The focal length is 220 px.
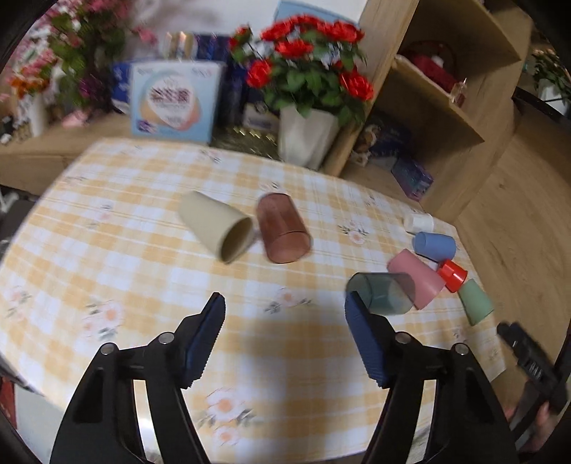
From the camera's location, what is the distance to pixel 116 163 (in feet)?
1.22

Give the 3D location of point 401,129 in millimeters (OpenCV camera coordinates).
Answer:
(460, -421, 698)

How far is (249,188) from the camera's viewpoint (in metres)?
0.43

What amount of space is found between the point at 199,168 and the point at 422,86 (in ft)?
1.84

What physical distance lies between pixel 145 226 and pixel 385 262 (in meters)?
0.44

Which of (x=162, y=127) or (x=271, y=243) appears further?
(x=162, y=127)

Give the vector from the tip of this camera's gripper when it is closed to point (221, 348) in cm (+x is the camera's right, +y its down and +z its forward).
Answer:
(-7.2, 9.3, 9.1)

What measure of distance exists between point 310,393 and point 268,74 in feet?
1.77

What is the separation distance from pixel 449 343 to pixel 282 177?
0.52 metres

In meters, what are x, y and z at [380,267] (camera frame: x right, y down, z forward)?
(0.185, 0.058, 0.389)

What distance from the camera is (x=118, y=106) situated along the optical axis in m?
0.58

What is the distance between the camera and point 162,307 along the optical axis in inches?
9.05

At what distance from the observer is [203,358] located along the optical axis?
0.07m

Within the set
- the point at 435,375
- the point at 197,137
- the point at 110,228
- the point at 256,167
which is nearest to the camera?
the point at 435,375

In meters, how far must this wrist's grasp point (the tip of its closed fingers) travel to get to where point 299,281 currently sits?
0.19

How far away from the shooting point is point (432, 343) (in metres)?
0.30

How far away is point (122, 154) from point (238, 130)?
395mm

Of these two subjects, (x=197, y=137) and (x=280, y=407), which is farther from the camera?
(x=197, y=137)

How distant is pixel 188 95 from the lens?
0.46 m

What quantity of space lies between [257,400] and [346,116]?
500 millimetres

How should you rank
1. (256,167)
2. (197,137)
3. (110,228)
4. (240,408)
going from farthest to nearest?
(197,137)
(256,167)
(110,228)
(240,408)

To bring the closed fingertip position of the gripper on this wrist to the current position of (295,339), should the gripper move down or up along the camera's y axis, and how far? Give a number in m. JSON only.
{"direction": "down", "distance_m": 0.094}

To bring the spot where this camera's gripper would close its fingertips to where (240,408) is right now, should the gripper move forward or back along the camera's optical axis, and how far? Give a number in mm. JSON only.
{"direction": "forward", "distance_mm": 49}

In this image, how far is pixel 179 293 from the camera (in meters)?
0.25

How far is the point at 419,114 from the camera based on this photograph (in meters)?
0.69

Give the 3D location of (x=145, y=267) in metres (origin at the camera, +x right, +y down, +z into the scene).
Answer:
(-0.190, 0.041, 0.255)

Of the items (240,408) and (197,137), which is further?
(197,137)
